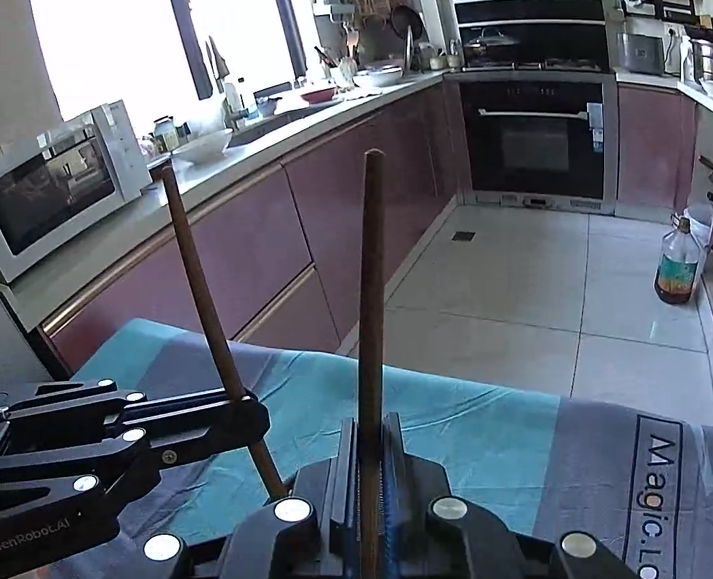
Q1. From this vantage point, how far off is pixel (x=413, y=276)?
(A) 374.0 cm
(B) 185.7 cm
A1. B

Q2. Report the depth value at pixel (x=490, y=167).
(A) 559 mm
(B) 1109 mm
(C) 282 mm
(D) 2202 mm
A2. D

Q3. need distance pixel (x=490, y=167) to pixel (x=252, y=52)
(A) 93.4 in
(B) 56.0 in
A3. B

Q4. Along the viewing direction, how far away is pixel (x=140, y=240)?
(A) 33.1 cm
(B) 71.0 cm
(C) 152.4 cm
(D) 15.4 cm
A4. B

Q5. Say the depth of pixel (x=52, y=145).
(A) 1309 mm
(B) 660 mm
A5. B

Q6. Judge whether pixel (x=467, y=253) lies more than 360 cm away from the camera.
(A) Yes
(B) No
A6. B

